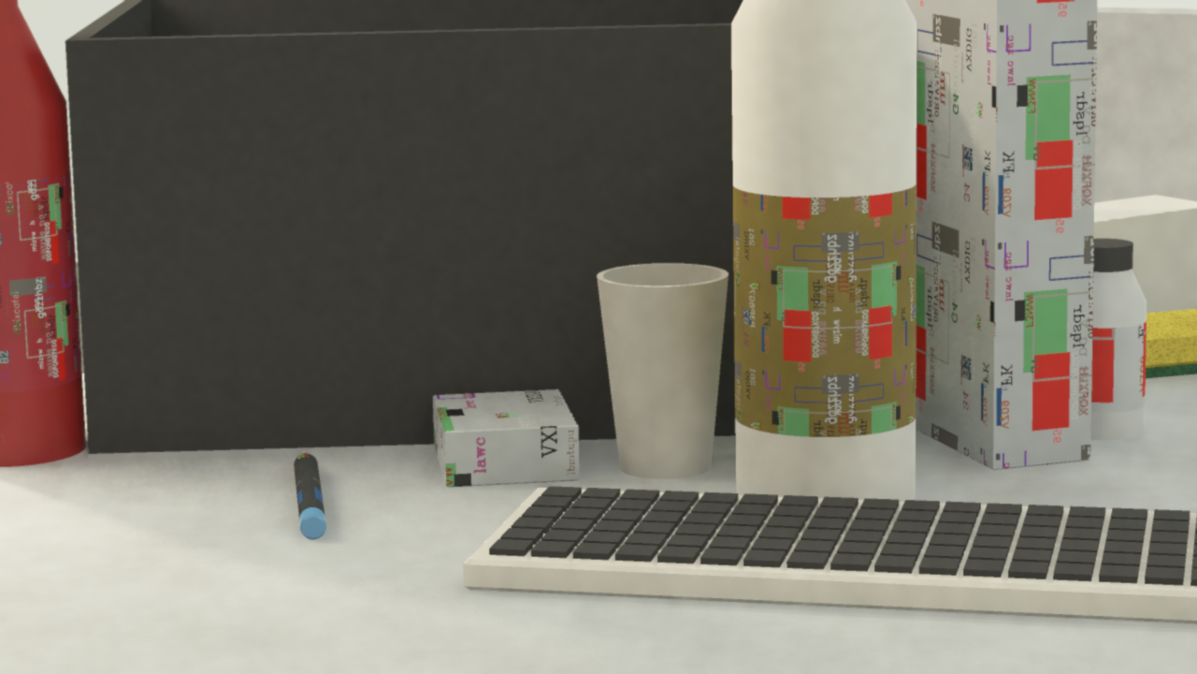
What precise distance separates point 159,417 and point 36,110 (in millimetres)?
176

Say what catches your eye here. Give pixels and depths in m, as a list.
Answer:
- cup (664, 364): 1.432 m
- keyboard (847, 553): 1.250 m

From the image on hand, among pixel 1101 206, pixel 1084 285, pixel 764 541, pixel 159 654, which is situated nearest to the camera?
pixel 159 654

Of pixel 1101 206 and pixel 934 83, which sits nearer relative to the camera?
pixel 934 83

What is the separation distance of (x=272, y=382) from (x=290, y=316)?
0.121 feet

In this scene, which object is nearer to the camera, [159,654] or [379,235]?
[159,654]

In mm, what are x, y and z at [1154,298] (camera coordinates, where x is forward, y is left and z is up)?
(1806, -351, 24)

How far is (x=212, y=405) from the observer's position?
4.998 ft

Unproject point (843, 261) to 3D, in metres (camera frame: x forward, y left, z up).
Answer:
(1.344, -0.115, 0.035)

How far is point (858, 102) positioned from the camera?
1.331 meters

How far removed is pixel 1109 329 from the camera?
1500mm

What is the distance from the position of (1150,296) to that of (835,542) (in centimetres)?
59.8

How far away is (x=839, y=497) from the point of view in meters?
1.341

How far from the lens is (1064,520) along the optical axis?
130.5 centimetres

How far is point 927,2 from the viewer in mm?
1484

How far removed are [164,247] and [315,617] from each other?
341 millimetres

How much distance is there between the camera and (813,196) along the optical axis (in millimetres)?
1338

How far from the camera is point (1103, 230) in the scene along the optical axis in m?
1.773
